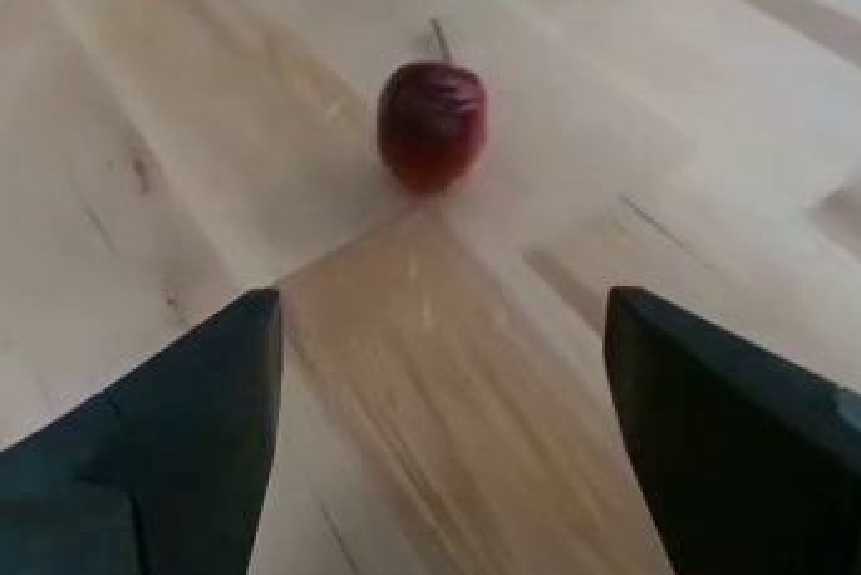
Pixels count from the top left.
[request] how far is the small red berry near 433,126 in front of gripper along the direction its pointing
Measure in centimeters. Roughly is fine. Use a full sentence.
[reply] Looking down the gripper's axis, the fingertips are behind the small red berry near 433,126 by 4 cm.
